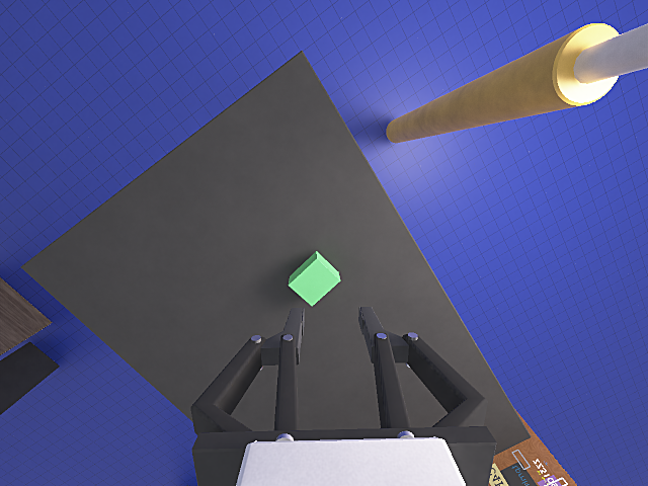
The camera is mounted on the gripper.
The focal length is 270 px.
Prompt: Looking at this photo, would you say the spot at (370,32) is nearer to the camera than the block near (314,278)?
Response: No.

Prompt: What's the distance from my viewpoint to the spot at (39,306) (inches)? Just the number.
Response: 48.6

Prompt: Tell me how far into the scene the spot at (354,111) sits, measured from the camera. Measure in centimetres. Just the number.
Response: 106.3

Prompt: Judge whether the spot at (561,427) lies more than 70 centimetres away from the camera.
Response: Yes.

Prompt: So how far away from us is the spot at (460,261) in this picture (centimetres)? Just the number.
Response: 126.8

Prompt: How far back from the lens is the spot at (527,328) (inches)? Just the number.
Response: 54.8

